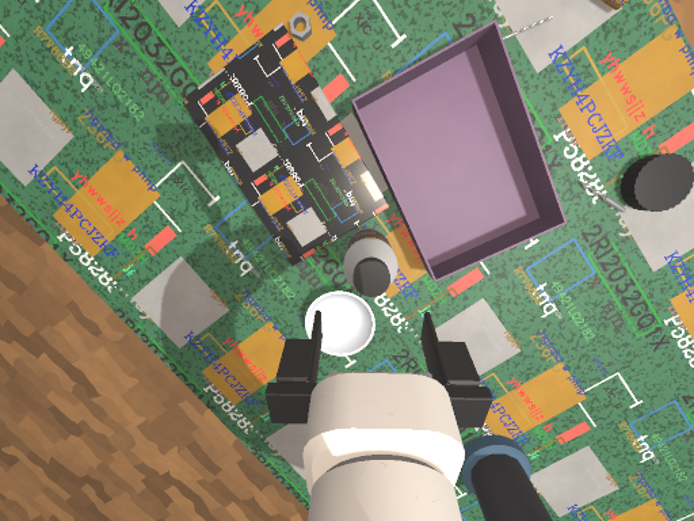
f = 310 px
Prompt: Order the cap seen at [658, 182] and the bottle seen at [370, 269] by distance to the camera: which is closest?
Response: the bottle

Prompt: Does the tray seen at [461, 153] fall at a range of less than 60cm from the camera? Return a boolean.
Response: true

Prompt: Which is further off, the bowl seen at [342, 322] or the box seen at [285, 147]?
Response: the bowl

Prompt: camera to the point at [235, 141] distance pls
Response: 0.291m

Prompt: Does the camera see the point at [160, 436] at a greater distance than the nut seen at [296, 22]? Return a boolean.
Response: true

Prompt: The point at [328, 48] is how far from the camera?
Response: 0.317m

